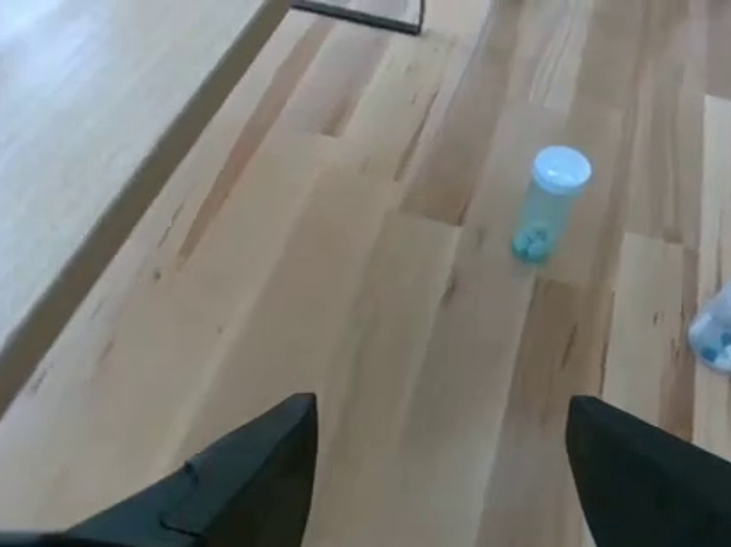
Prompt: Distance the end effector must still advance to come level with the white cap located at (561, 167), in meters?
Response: 0.181 m

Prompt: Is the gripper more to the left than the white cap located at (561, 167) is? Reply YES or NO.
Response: YES

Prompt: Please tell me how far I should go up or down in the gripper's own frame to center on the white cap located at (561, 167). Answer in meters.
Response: 0.033 m up

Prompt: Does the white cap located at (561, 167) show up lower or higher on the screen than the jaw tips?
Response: higher

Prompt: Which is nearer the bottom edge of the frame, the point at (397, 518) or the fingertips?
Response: the point at (397, 518)

